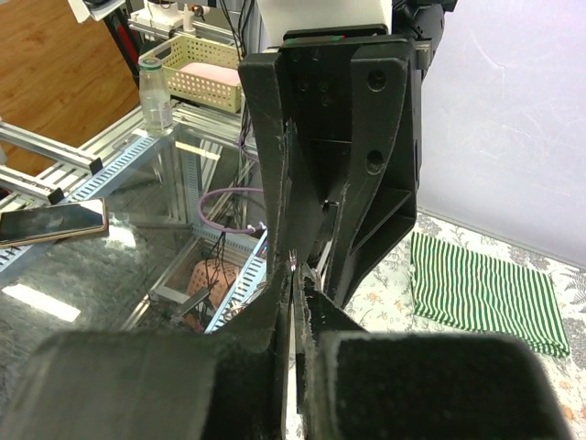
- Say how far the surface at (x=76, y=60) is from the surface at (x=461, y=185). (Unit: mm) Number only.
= 1993
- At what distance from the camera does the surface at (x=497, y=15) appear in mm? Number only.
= 581
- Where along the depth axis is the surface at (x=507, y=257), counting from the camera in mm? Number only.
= 745
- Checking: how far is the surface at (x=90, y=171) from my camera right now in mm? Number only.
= 720
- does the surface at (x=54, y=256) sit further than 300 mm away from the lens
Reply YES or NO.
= YES.
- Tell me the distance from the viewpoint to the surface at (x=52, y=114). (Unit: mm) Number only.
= 1784
